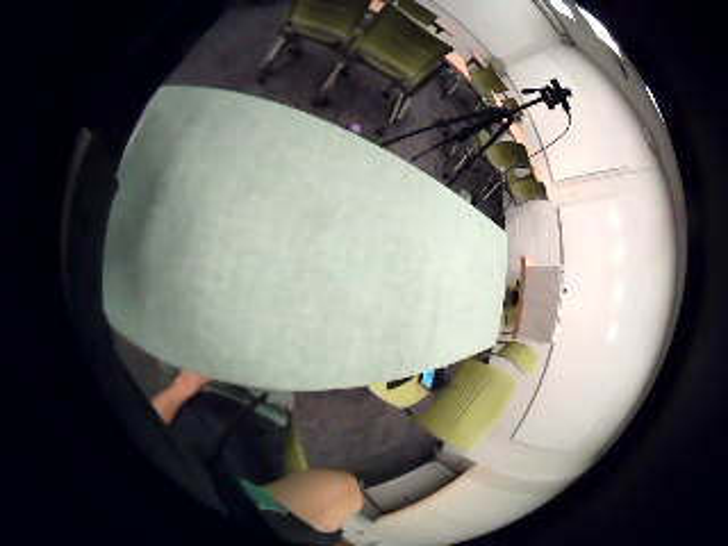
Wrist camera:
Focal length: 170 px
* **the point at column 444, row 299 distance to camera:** 38.4 cm
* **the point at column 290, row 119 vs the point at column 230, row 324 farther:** the point at column 290, row 119
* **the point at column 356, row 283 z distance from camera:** 27.1 cm
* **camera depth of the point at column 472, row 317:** 45.7 cm
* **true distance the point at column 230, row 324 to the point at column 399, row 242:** 30.1 cm
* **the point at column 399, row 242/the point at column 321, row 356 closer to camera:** the point at column 321, row 356
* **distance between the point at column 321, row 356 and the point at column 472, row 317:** 44.1 cm
